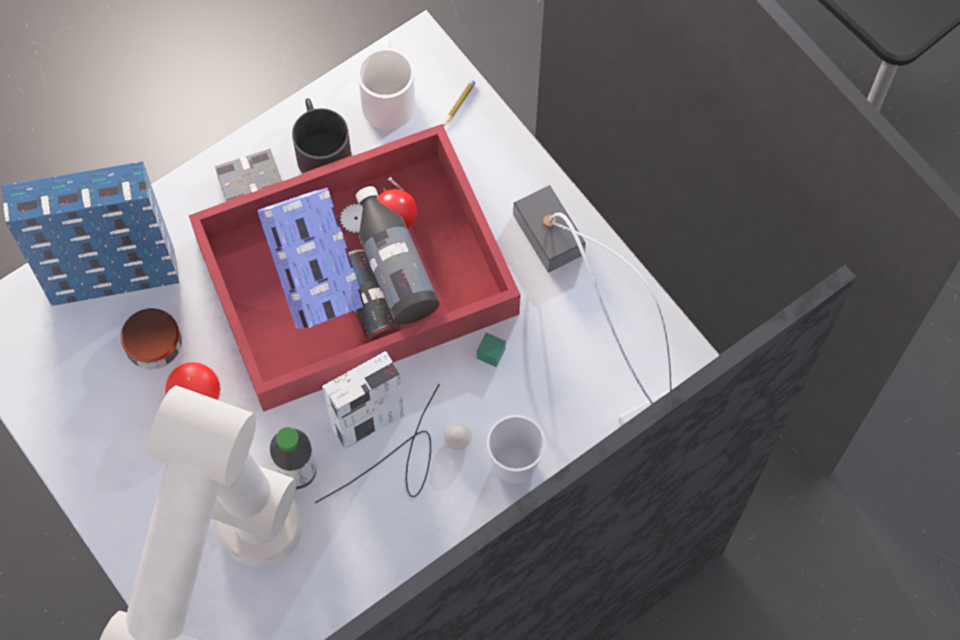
The z-distance from the camera to the can seen at [374, 301] is 2.65 m.
Measured from the camera, the spot at pixel [219, 498] is 2.30 m away.
Between the spot at pixel [825, 638] and the spot at pixel [291, 547], the greater distance from the camera belongs to the spot at pixel [825, 638].
Along the camera's viewing axis, the box seen at [364, 400] is 2.49 m out.
